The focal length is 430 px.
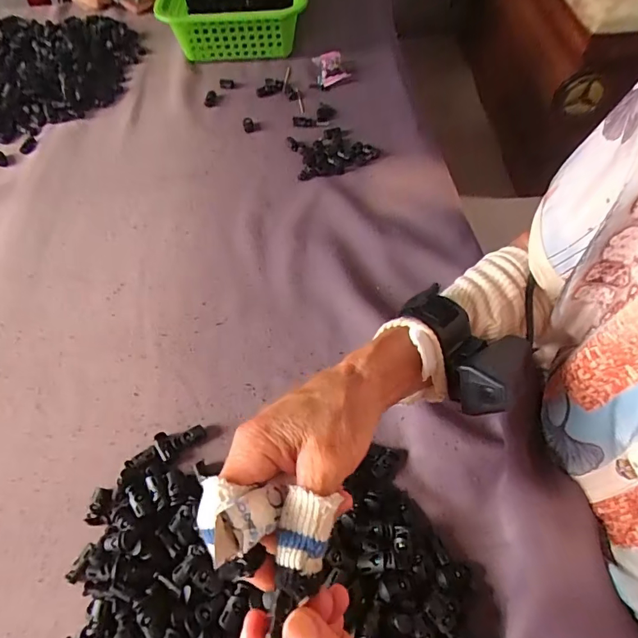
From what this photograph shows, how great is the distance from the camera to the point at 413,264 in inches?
18.82

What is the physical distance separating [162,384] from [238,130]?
374 millimetres

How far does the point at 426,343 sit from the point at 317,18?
70.0 centimetres

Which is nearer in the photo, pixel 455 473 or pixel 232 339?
pixel 455 473

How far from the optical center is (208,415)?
39.0 cm

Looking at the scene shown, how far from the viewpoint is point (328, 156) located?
555mm

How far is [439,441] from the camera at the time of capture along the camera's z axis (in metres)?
0.353

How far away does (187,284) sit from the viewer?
466 mm

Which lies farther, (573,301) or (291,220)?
(291,220)

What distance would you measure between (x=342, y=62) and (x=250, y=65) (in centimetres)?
14.4

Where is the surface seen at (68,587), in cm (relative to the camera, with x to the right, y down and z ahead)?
(-18.5, 19.9, 32.2)

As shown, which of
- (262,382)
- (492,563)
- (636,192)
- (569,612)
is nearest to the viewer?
(636,192)

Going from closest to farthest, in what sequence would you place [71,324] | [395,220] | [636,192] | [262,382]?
[636,192] < [262,382] < [71,324] < [395,220]

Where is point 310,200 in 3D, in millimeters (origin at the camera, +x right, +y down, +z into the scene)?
(-10, -142, 518)

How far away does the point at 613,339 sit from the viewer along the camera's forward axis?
0.816 ft

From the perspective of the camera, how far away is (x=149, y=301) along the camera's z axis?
1.490ft

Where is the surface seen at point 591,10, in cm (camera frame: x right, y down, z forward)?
(53.9, -60.9, 85.8)

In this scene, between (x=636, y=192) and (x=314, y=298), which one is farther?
(x=314, y=298)

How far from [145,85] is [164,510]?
23.53 inches

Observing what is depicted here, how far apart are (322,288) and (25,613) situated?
0.356m

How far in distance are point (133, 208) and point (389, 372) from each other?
1.354 feet

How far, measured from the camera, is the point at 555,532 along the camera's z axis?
0.290 meters

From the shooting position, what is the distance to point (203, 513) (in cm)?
20.3
